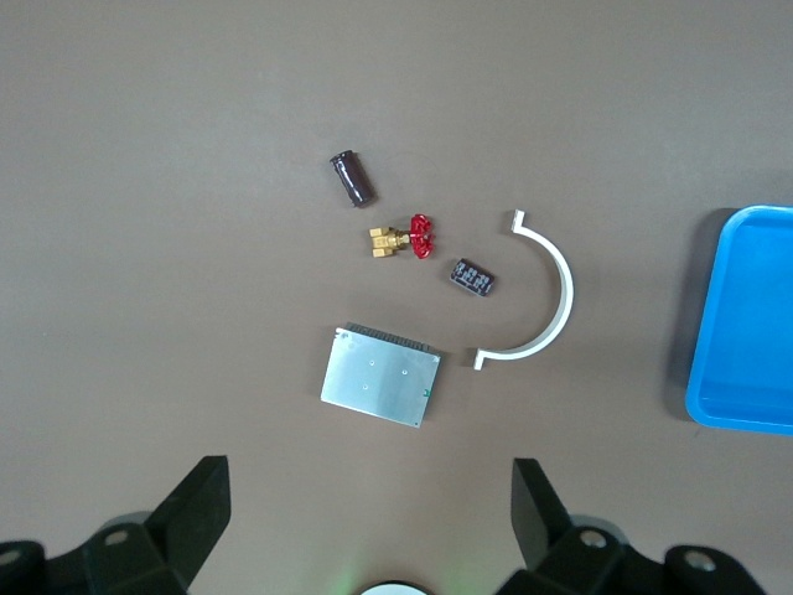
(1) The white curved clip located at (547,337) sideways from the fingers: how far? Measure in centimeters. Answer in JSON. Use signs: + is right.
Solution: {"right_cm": 18.5}
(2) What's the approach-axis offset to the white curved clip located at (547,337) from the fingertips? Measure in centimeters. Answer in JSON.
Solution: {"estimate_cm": 41.0}
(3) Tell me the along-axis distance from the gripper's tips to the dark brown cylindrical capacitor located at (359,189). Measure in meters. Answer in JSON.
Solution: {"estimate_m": 0.410}
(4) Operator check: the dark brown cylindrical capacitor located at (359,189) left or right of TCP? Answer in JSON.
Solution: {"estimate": "left"}
